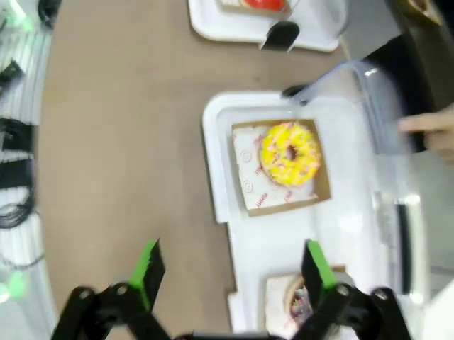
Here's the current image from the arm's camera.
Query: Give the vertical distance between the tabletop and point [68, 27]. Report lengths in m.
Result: 0.000 m
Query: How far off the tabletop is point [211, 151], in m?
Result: 0.028 m
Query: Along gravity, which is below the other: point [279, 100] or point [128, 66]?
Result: point [128, 66]
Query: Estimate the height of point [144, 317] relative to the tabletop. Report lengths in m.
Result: 0.266 m
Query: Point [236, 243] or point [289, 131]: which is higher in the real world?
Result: point [289, 131]
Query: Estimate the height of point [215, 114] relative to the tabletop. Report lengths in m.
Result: 0.027 m
